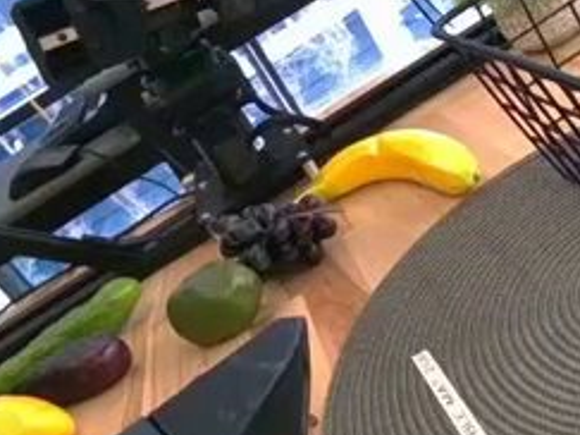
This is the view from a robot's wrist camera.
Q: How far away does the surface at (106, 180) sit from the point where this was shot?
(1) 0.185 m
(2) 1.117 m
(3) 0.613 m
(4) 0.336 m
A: (2) 1.117 m
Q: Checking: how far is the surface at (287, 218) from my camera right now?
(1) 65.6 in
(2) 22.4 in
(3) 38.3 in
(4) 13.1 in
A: (2) 22.4 in
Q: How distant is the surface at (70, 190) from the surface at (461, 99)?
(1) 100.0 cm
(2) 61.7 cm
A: (2) 61.7 cm
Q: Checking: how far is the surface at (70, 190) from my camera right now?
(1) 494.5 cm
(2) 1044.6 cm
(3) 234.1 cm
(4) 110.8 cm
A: (4) 110.8 cm
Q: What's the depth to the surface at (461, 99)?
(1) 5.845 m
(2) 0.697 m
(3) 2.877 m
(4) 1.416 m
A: (2) 0.697 m
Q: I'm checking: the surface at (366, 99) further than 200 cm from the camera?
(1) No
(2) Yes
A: (1) No
